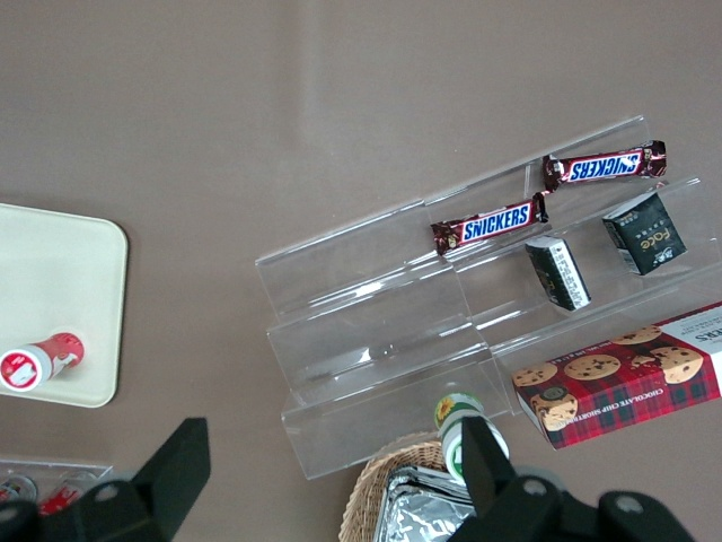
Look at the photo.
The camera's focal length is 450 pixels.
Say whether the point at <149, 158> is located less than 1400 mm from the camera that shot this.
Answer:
yes
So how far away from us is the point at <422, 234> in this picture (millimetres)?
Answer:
~575 mm
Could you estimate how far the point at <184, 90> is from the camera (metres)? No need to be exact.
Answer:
~0.56 m
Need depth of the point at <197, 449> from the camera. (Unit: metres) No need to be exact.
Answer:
~0.13 m
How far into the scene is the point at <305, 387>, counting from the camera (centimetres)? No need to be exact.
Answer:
~57 cm
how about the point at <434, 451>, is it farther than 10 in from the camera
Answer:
yes
